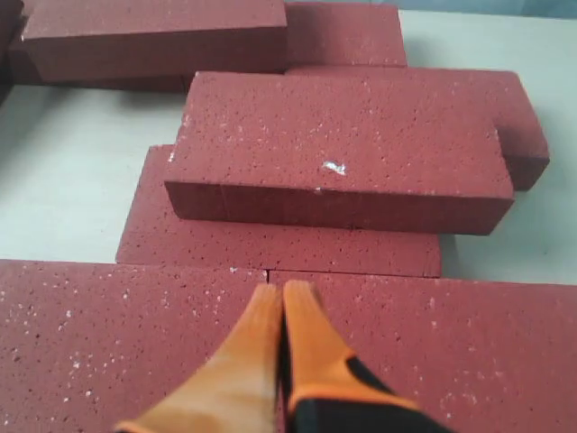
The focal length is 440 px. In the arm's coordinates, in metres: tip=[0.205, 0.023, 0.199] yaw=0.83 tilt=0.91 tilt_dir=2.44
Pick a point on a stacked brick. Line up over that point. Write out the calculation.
Stacked brick: pixel (338, 149)
Going straight down, the gripper lands at: (289, 403)
Error right in the picture: about 0.033 m
Error up in the picture: about 0.162 m
Picture right, in the arm's axes = (cos(yaw), sin(yaw)) = (cos(0.83), sin(0.83)) = (0.675, 0.738)
Picture up, in the arm's axes = (-sin(yaw), cos(yaw)) = (-0.738, 0.675)
Move = error right * picture right + error up * picture up = 0.033 * (0.675, 0.738) + 0.162 * (-0.738, 0.675) = (-0.097, 0.134) m
Goal = tip + move = (0.205, 0.023) + (-0.097, 0.134) = (0.108, 0.157) m
Distance to move = sqrt((-0.097)^2 + 0.134^2) = 0.165 m
Already lined up (within 0.02 m)? 0.165 >= 0.02, so no
